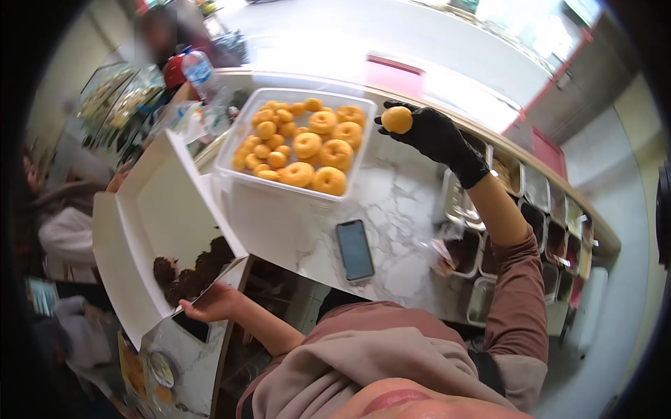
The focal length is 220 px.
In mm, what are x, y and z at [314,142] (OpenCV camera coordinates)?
(-69, -173, 487)

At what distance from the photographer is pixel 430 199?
57.1 cm

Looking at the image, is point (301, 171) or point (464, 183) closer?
point (464, 183)

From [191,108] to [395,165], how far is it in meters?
0.716

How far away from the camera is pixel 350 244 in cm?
52.9

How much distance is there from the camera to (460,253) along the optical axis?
1.734 feet

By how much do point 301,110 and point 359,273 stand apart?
18.20 inches

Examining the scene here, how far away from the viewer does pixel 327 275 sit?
20.59 inches

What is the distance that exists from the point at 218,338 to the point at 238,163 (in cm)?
50.8

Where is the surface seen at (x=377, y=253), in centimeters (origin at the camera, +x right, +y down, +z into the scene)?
(8.6, 9.7, 53.7)

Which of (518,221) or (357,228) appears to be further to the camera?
(357,228)

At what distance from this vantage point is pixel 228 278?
51.5 cm

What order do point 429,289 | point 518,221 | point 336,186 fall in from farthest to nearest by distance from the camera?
point 429,289
point 336,186
point 518,221

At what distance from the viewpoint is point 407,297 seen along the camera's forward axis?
1.665ft

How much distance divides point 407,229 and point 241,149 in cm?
49.4

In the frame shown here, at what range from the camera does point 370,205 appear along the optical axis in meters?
0.569

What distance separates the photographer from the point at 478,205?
11.91 inches

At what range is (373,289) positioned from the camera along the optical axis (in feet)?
1.689

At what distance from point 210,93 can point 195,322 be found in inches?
30.89

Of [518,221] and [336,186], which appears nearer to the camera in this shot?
[518,221]

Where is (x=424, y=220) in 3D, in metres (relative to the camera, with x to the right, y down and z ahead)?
(0.216, 0.013, 0.550)

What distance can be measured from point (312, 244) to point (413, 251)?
0.866 ft

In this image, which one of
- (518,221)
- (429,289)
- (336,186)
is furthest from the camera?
(429,289)
